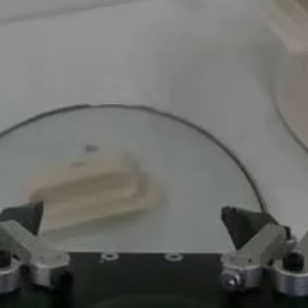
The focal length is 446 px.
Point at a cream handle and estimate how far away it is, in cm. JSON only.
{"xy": [88, 188], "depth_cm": 32.4}
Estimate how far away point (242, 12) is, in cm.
60.2
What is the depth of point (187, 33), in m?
0.571
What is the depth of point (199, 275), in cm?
15.2
